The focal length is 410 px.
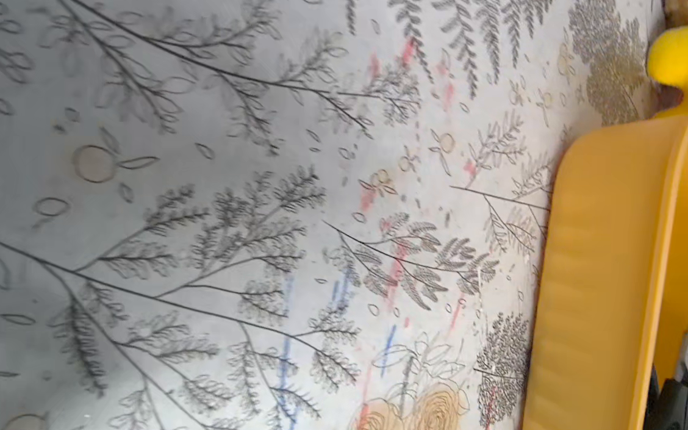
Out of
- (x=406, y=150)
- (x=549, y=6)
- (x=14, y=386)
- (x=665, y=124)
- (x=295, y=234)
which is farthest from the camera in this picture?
(x=549, y=6)

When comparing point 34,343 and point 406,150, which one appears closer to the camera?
point 34,343

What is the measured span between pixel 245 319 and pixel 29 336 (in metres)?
0.055

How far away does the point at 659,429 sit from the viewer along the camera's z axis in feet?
0.645

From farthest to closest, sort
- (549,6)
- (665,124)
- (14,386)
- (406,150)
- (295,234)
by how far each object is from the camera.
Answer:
(549,6) > (665,124) > (406,150) > (295,234) > (14,386)

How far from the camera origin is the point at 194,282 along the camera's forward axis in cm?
12.5

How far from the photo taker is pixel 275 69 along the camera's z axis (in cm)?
13.4

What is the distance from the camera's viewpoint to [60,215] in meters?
0.105

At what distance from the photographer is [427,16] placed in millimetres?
171

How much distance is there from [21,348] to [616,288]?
9.11 inches

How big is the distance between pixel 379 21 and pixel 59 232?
12.1cm

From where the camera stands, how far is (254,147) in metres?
0.132

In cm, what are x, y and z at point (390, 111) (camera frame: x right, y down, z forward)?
(1.9, -3.8, 16.4)

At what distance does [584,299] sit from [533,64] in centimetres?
12.0

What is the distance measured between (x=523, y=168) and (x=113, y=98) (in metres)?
0.192

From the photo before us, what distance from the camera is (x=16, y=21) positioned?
98 mm

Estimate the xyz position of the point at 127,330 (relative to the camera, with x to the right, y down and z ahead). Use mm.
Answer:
(-59, 30, 115)

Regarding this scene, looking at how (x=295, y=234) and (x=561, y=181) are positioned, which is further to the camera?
(x=561, y=181)

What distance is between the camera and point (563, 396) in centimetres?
21.5

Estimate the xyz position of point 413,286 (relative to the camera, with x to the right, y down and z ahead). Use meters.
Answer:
(0.031, 0.030, 0.179)

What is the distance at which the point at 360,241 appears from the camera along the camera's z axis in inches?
6.31

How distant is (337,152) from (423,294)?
7.5cm

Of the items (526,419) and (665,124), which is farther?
(526,419)
